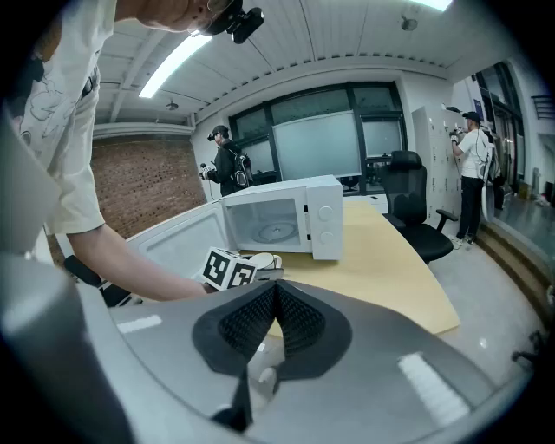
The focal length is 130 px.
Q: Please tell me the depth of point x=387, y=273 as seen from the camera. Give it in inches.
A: Estimated at 12.0 in.
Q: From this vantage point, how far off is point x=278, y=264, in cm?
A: The camera is 38.6 cm from point x=278, y=264.
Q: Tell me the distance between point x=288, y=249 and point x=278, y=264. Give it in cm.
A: Around 11.4 cm, point to point.
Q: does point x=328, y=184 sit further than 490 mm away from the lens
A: No
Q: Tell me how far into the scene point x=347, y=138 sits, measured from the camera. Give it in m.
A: The depth is 1.961 m.
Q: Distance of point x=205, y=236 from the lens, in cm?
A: It's roughly 43.8 cm from the lens.
